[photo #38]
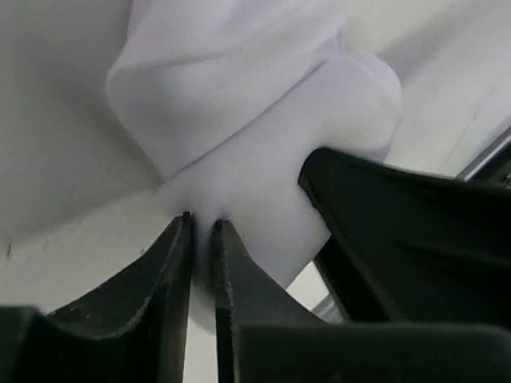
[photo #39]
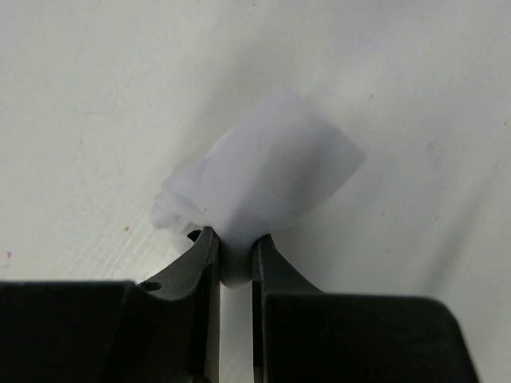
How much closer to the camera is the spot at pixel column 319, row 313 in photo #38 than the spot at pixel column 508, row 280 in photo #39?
7.9 cm

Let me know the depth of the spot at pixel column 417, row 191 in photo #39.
16.6 cm

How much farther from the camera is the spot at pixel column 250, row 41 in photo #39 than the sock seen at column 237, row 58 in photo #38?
4.3 cm

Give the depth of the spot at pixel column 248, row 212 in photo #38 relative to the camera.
14.9 cm

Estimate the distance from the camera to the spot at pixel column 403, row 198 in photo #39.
16.6 cm

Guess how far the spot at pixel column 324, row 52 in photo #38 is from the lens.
16.0 cm

